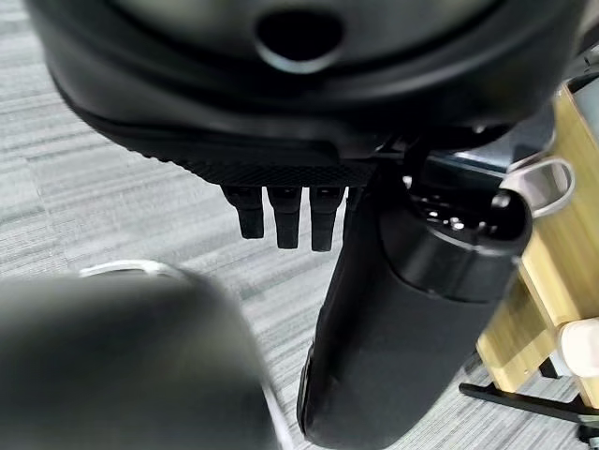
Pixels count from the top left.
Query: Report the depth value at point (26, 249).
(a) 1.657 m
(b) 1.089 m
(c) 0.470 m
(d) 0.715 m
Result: (c)
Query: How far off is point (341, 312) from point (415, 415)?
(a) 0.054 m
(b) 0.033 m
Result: (b)
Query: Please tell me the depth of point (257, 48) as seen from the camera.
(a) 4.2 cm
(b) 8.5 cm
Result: (a)
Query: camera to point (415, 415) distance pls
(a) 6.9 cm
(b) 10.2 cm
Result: (a)
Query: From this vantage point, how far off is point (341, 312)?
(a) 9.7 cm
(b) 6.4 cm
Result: (b)
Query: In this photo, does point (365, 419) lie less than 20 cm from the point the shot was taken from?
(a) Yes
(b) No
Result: (a)
